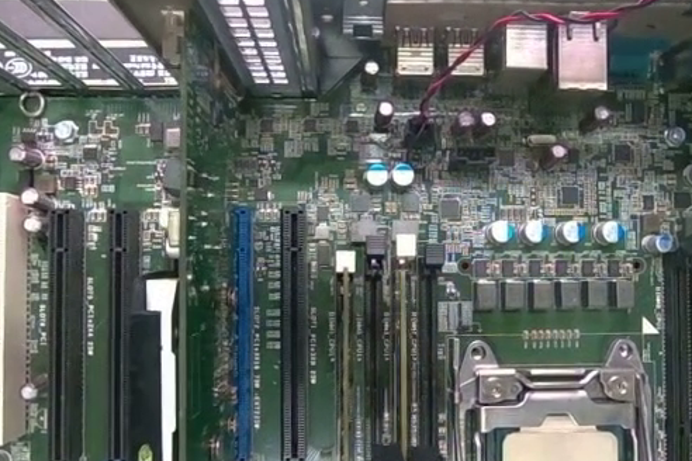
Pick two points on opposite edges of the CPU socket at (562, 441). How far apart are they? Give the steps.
True span ~ 7.4 cm
Endpoints: (451, 443), (653, 441)
Span in the image = sqrt((653 - 451)**2 + (443 - 441)**2) = 202 px
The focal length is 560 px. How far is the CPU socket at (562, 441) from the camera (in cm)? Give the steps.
Depth = focal length * true span / span in the image = 560 * 7.4 / 202 = 20.5 cm
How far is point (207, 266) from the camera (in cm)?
15.3
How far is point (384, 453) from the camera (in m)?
0.149
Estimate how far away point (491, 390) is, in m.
0.203
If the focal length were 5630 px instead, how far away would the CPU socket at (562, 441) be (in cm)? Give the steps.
Depth = focal length * true span / span in the image = 5630 * 7.4 / 202 = 206.2 cm
